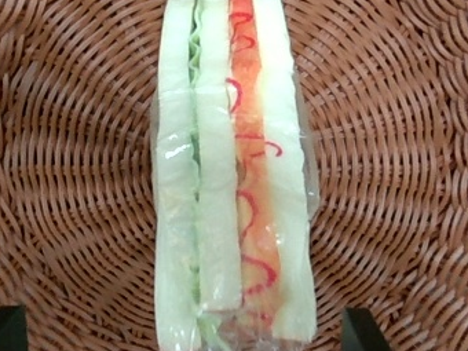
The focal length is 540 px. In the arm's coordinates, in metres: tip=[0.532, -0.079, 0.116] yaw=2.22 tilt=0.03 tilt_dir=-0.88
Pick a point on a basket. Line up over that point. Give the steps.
Basket: at (430, 125)
Going straight down, the gripper lands at: (188, 315)
Gap right in the image ≈ 0.107 m
Gap up in the image ≈ 0.043 m
Image right, in the arm's axes = (cos(yaw), sin(yaw)) = (cos(2.22), sin(2.22)) = (-0.605, 0.797)
Image up, in the arm's axes = (-sin(yaw), cos(yaw)) = (-0.797, -0.605)
Move = gap right × image right + gap up × image up = 0.107 × (-0.605, 0.797) + 0.043 × (-0.797, -0.605) = (-0.099, 0.059) m
New position = tip + move = (0.532, -0.079) + (-0.099, 0.059) = (0.433, -0.020) m
Length of the move = √((-0.099)² + 0.059²) = 0.115 m
Lined up already (within 0.02 m)? 0.115 ≥ 0.02, so no
